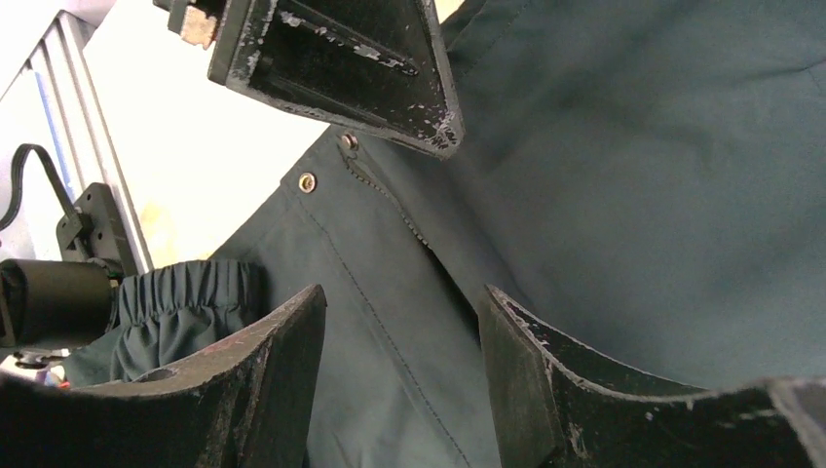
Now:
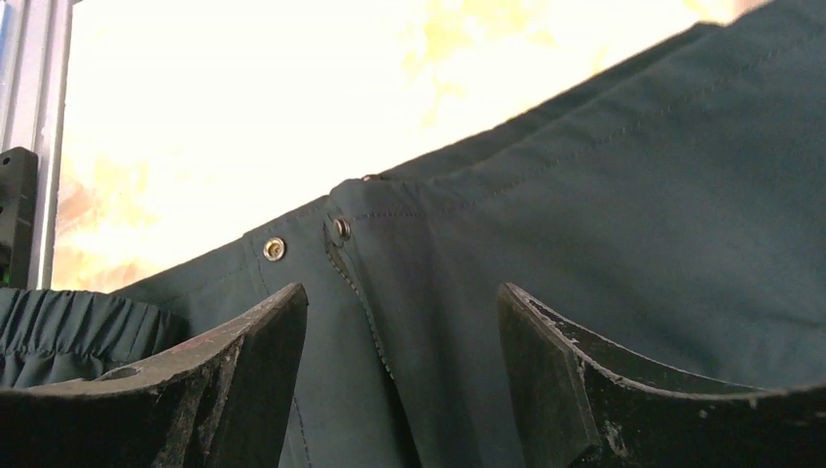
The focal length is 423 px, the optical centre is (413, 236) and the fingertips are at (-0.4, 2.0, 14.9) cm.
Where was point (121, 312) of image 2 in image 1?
[210, 271]
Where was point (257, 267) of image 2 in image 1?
[299, 203]
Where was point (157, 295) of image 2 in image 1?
[233, 253]
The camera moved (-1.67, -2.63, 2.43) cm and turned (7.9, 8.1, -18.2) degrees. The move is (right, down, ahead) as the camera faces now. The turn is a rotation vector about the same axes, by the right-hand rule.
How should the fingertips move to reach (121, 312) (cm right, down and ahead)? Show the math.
Match in image 1: (210, 271)
Lens distortion: small
Corrected for the turn = (210, 271) rotated by (-7.9, -8.1, 18.2) degrees = (118, 253)
Parallax in y = 253 − 312 = -59 px
Pixels from centre = 253 − 236 = 17 px
Depth = (focal length × move down − pixels from centre × move ahead) / parallax = (423 × (-2.63) − 17 × 2.43) / (-59) = (-1112.49 − 41.31) / (-59) = -1153.8 / (-59) = 19.6 cm
Right of the camera ≈ -13.8 cm
Down from the camera ≈ 3.5 cm
Offset = (right, down, depth) − fingertips = (-13.8, 3.5, 19.6) − (-0.4, 2.0, 14.9) = (-13.4, 1.5, 4.7) cm
Between the fingers? no
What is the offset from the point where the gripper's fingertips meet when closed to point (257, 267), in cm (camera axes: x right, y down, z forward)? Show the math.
Match in image 1: (299, 203)
Lens distortion: small
Corrected for the turn = (299, 203) rotated by (-7.9, -8.1, 18.2) degrees = (242, 215)
Parallax in y = 215 − 267 = -52 px
Pixels from centre = 215 − 236 = -21 px
Depth = (focal length × move down − pixels from centre × move ahead) / parallax = (423 × (-2.63) − (-21) × 2.43) / (-52) = (-1112.49 − (-51.03)) / (-52) = -1061.46 / (-52) = 20.4 cm
Right of the camera = (x − centre x) × depth / focal length = (257 − 413) × 20.4 / 423 = -7.5 cm
Down from the camera = (y − centre y) × depth / focal length = (267 − 236) × 20.4 / 423 = 1.5 cm
Offset = (right, down, depth) − fingertips = (-7.5, 1.5, 20.4) − (-0.4, 2.0, 14.9) = (-7.1, -0.5, 5.5) cm
Between the fingers? no
